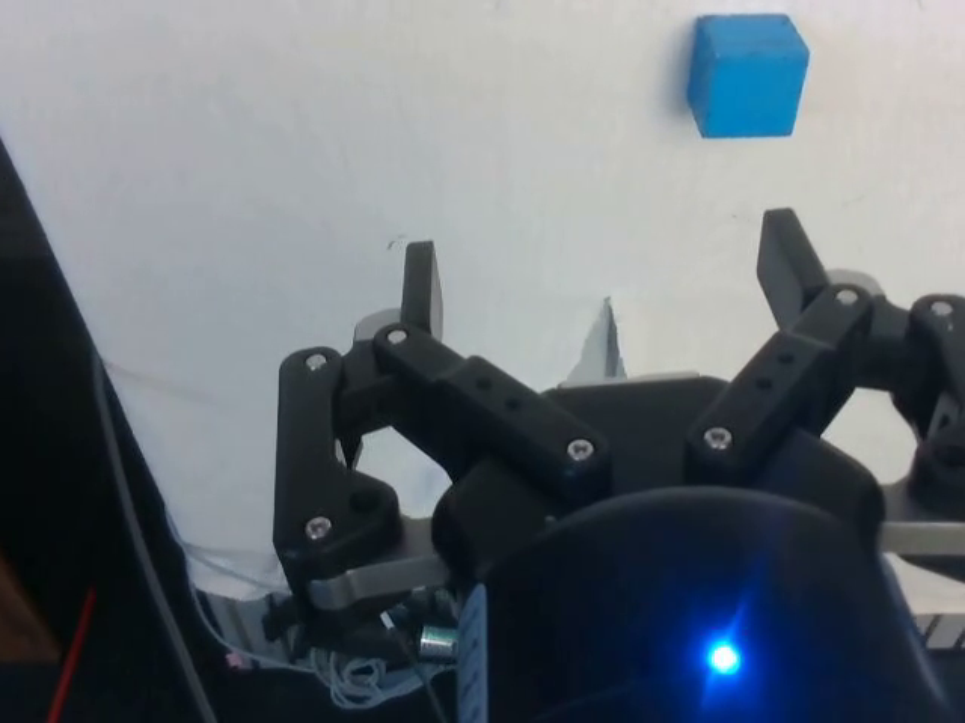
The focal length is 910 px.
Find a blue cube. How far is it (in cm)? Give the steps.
Pixel: (747, 76)
Edges: (686, 76), (805, 76)
Size in the image = 805 - 686 = 119 px
True size ≈ 6.8 cm
Depth = focal length × true size / size in the image = 910 × 6.8 / 119 = 52.0 cm
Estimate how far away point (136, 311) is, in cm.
65.3
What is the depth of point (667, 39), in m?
0.520
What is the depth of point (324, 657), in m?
0.979
